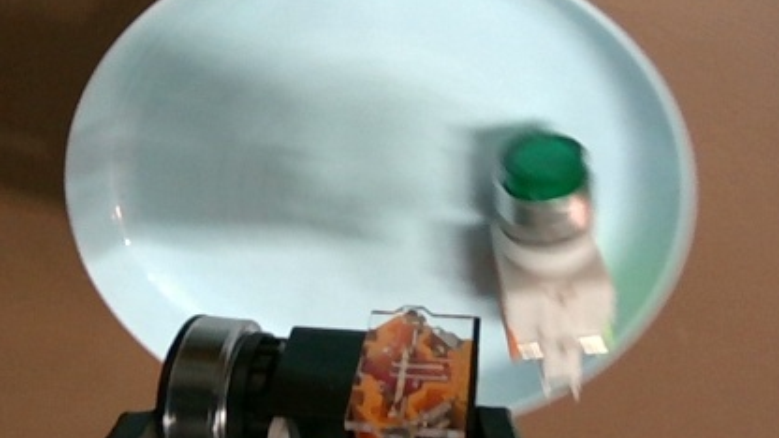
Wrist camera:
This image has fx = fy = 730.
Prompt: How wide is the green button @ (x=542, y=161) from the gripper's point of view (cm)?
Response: 2.2 centimeters.

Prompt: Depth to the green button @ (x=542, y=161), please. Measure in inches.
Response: 7.7 inches.

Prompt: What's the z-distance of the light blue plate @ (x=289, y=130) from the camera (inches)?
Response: 8.4 inches.

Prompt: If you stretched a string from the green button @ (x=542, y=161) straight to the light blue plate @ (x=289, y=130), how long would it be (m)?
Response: 0.073 meters.

